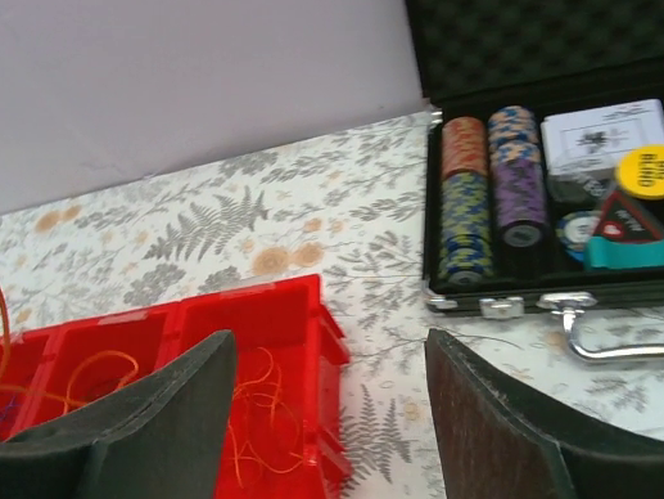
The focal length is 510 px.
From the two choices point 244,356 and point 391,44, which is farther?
point 391,44

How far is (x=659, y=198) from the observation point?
37.5 centimetres

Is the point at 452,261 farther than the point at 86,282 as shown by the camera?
No

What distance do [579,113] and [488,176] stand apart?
10.3 centimetres

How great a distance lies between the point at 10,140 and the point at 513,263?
2.042 ft

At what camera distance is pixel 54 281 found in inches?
24.05

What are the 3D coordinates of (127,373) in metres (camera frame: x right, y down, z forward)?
(-0.192, 0.117, 0.468)

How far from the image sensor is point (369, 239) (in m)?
0.481

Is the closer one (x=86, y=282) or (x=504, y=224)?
(x=504, y=224)

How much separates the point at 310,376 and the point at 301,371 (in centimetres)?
9.4

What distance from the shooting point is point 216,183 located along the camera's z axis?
2.031ft

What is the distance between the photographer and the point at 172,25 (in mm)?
519

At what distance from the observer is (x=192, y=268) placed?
54.0cm

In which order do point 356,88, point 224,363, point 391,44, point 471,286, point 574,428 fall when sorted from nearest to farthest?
point 574,428
point 224,363
point 471,286
point 391,44
point 356,88

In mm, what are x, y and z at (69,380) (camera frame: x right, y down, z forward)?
(-220, 109, 415)

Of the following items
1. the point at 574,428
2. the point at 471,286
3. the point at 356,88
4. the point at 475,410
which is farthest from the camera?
the point at 356,88

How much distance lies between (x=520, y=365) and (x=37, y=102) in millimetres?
595

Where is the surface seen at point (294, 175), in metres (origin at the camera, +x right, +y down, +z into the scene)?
(-0.042, -0.083, 0.577)

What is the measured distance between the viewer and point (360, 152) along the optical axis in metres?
0.564

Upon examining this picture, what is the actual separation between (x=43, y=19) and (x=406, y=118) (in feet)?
1.279

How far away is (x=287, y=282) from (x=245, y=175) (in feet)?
0.879

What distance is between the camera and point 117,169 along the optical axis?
674 mm

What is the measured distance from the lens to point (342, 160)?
1.859 feet
